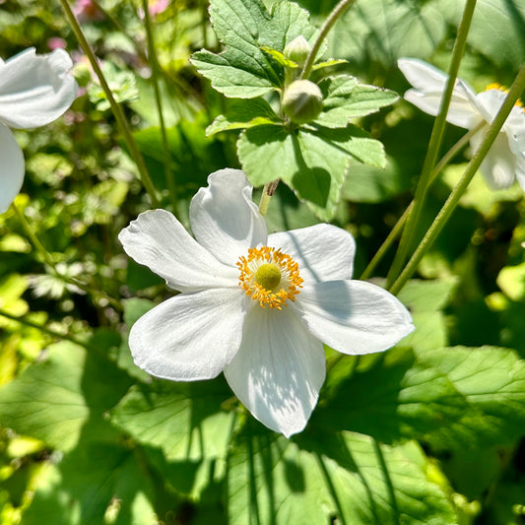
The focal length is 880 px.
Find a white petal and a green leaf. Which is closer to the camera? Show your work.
White petal: at (278, 369), depth ≈ 22.8 cm
Green leaf: at (330, 483), depth ≈ 25.9 cm
Comparison: 22.8 < 25.9
Closer to the camera: white petal
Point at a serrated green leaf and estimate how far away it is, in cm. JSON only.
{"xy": [306, 161], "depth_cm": 21.5}
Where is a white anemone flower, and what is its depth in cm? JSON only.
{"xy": [255, 302], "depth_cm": 23.8}
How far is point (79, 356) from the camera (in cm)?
32.6
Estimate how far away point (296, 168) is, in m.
0.212
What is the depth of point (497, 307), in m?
0.350
